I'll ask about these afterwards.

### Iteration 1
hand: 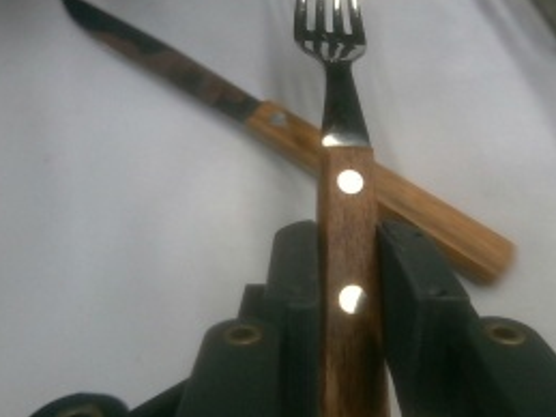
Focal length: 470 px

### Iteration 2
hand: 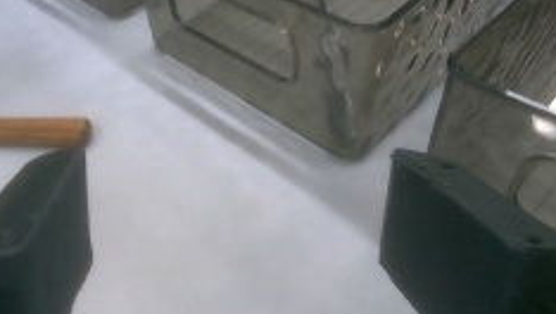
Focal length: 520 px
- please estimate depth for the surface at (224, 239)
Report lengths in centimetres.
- about 22.2 cm
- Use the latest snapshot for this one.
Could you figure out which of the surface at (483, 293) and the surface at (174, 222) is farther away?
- the surface at (174, 222)
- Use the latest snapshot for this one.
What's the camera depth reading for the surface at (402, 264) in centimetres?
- about 10.0 cm
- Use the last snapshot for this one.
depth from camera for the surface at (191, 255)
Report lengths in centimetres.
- about 21.7 cm
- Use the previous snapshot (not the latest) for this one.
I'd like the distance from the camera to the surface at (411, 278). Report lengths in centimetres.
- about 7.6 cm
